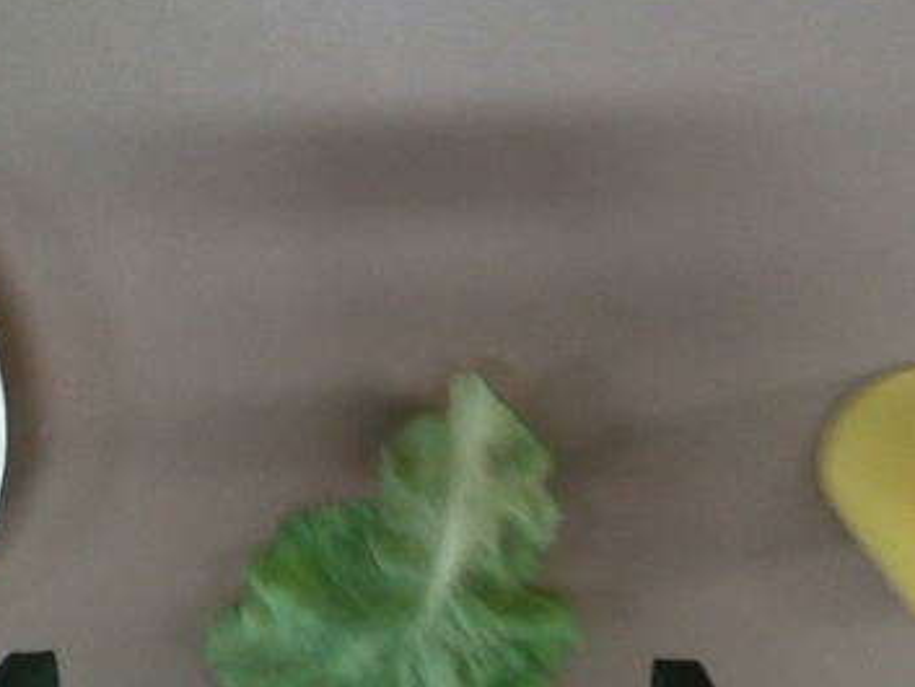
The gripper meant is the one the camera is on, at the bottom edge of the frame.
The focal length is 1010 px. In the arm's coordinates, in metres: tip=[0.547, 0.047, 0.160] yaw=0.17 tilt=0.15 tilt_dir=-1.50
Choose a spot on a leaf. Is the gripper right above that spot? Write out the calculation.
Leaf: at (397, 631)
Going straight down, the gripper lands at: (399, 367)
Gap right in the picture ≈ -0.003 m
Gap up in the picture ≈ -0.089 m
Picture right, in the arm's axes = (cos(yaw), sin(yaw)) = (cos(0.17), sin(0.17)) = (0.986, 0.169)
Picture up, in the arm's axes = (-sin(yaw), cos(yaw)) = (-0.169, 0.986)
Move = gap right * picture right + gap up * picture up = -0.003 * (0.986, 0.169) + (-0.089) * (-0.169, 0.986) = (0.012, -0.088) m
New position = tip + move = (0.547, 0.047) + (0.012, -0.088) = (0.559, -0.041) m
Distance to move = sqrt(0.012^2 + (-0.088)^2) = 0.089 m
Lined up (within 0.02 m)? 0.089 >= 0.02, so no
